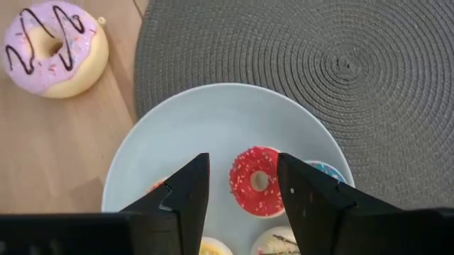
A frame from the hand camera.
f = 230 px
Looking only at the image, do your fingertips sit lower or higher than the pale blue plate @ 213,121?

Lower.

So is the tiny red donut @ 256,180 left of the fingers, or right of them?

Right.

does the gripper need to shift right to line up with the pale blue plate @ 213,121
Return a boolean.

False

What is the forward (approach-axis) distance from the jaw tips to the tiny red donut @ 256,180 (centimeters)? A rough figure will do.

Around 4 cm.

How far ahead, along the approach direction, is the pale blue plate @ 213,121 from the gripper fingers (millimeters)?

Around 89 mm.

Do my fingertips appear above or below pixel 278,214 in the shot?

Above.

